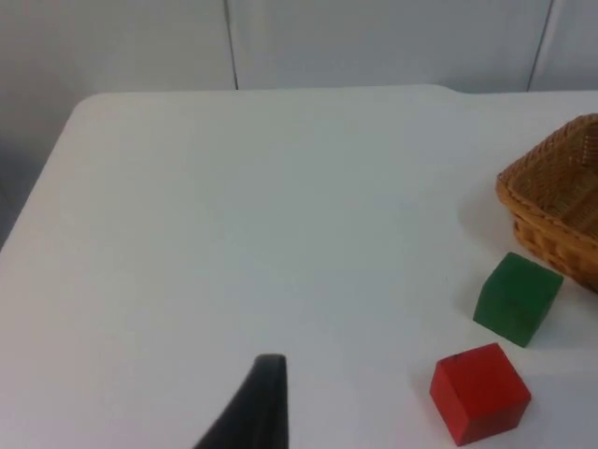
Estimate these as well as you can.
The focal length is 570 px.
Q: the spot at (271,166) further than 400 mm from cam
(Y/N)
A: Y
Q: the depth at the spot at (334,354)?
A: around 485 mm
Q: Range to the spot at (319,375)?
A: around 471 mm
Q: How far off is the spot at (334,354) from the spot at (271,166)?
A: around 267 mm
